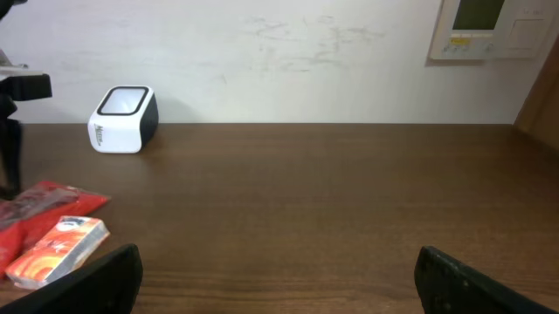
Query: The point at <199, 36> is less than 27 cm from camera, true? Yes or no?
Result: no
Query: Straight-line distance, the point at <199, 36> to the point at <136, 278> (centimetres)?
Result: 53.9 cm
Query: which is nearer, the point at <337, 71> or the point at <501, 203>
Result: the point at <501, 203>
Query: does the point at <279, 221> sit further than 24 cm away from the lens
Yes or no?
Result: yes
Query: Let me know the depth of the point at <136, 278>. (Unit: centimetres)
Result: 9.2 cm
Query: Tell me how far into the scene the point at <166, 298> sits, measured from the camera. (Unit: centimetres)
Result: 26.3 cm
